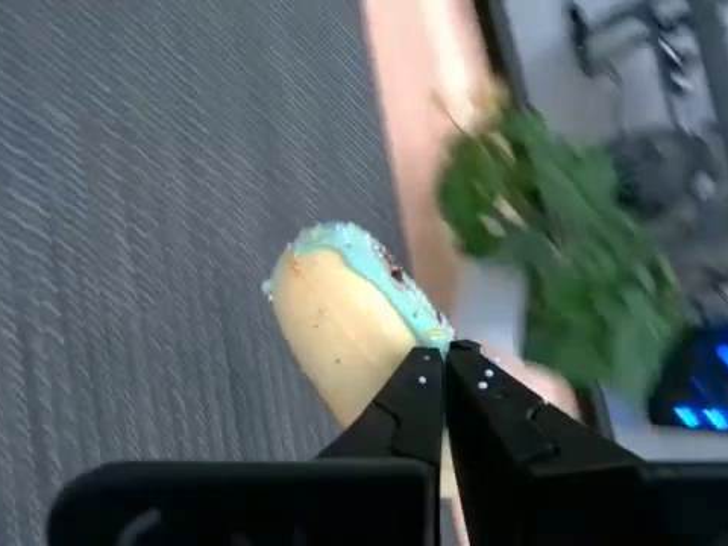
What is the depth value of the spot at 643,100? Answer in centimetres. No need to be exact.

~202 centimetres

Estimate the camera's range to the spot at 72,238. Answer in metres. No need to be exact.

~0.21 metres

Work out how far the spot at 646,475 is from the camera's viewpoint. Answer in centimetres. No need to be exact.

~3 centimetres

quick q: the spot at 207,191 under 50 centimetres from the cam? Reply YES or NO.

YES

